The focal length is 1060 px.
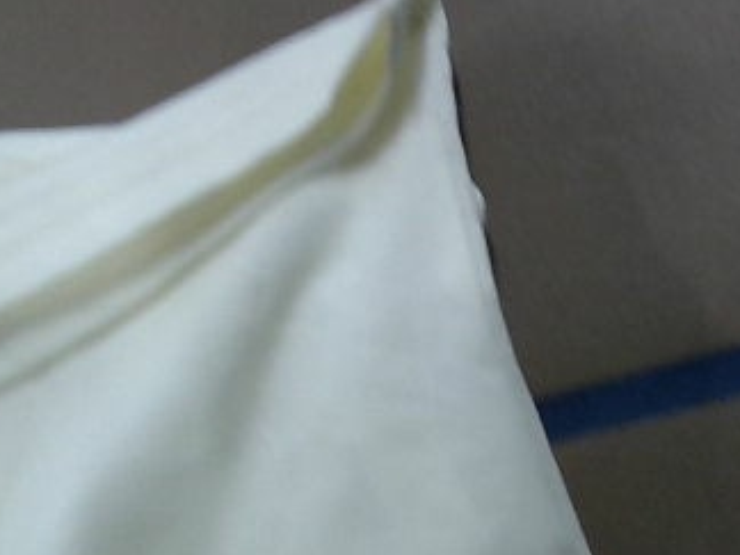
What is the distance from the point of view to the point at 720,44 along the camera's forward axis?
212 millimetres

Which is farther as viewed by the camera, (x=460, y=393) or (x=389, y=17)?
(x=389, y=17)

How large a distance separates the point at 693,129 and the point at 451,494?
0.09 m

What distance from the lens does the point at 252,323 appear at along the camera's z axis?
0.23 m

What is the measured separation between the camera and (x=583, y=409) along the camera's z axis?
0.21 meters

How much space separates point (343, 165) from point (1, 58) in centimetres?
10.9

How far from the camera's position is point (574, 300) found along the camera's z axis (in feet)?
0.70

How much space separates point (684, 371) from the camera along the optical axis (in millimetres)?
203

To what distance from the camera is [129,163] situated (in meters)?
0.25

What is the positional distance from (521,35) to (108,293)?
4.33 inches

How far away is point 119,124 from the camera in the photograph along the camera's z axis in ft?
0.87

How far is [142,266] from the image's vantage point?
0.803 ft

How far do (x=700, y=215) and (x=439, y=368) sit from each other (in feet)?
0.20

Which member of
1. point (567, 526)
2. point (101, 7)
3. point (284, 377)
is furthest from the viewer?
point (101, 7)

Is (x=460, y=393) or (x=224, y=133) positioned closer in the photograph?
(x=460, y=393)

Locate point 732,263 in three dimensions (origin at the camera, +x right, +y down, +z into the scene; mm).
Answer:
(71, -3, 204)

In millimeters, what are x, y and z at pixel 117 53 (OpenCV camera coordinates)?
(-62, -55, 270)

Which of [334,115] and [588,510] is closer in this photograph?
[588,510]

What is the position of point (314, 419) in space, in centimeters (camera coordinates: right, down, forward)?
(-1.2, 3.0, 22.3)

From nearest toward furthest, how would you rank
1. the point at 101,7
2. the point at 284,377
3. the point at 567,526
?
the point at 567,526 < the point at 284,377 < the point at 101,7

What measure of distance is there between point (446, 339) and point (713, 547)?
0.07 m

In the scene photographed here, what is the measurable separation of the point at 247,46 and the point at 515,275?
8.8 cm

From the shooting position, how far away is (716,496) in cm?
19.7
